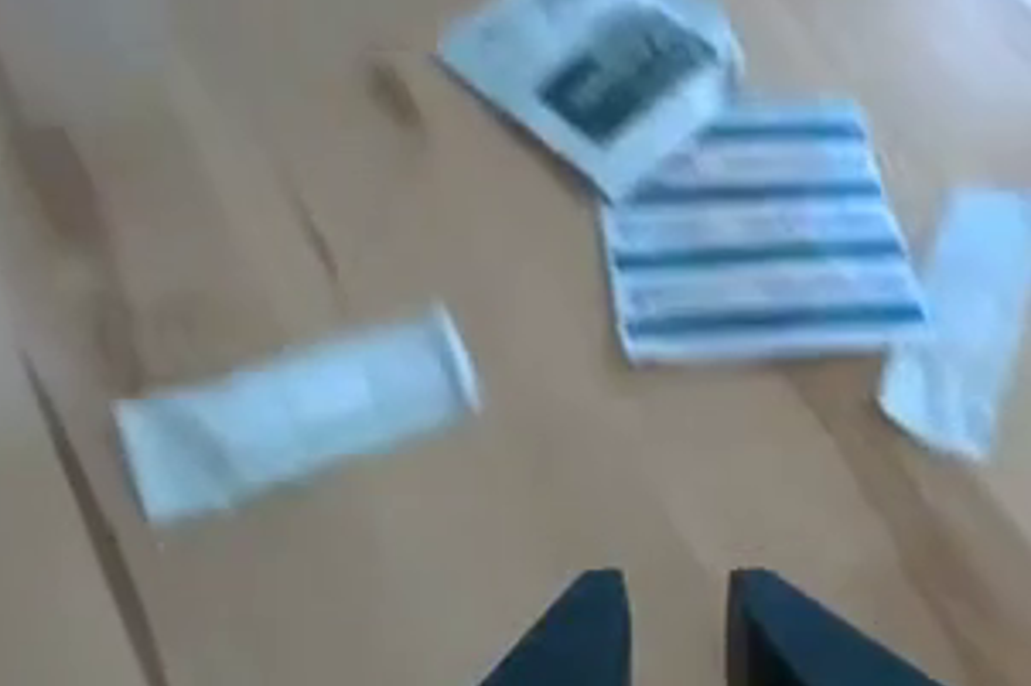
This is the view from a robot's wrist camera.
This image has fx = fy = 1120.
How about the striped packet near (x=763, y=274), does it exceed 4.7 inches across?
nope
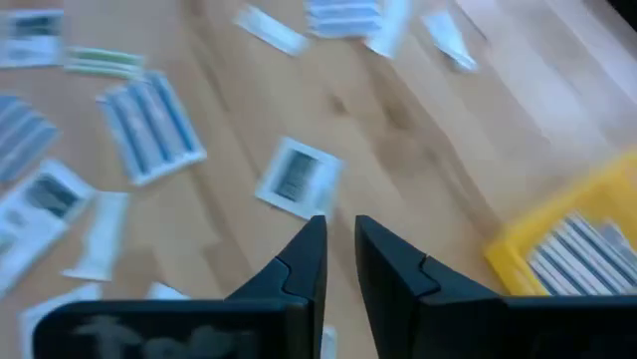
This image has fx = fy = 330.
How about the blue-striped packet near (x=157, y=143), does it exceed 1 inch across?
yep
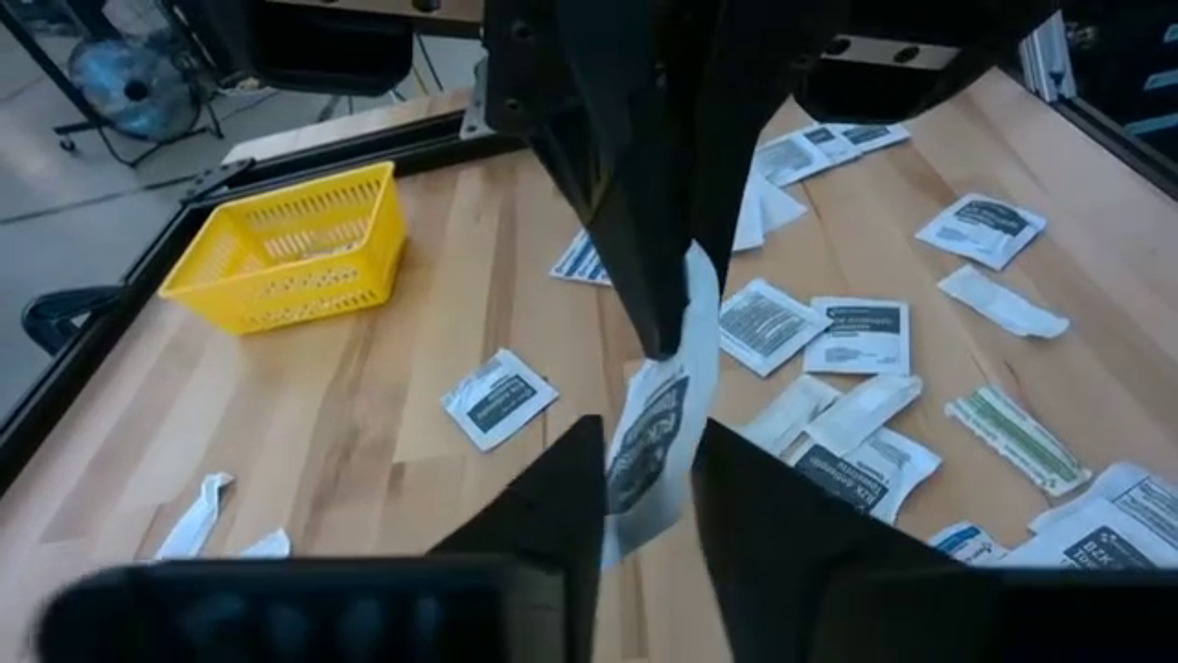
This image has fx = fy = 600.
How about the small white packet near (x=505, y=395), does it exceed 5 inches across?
nope
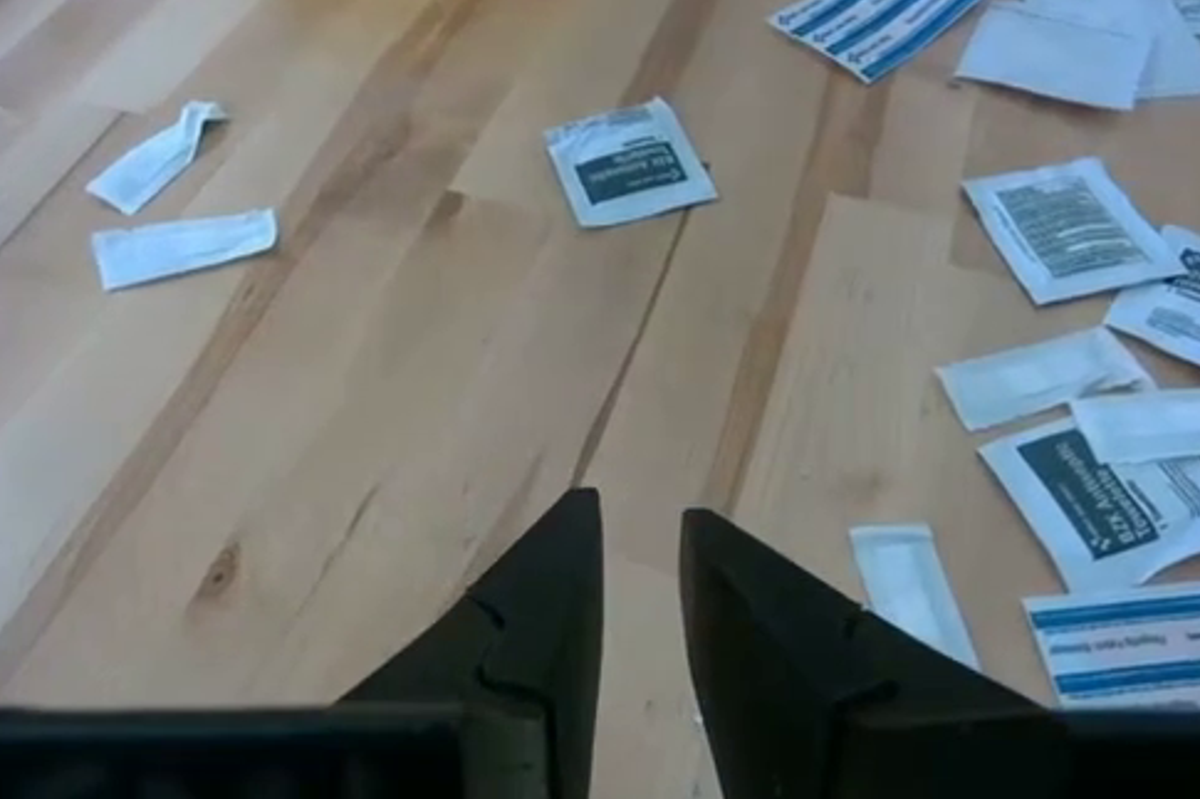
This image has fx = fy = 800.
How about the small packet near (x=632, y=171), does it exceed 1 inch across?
yep
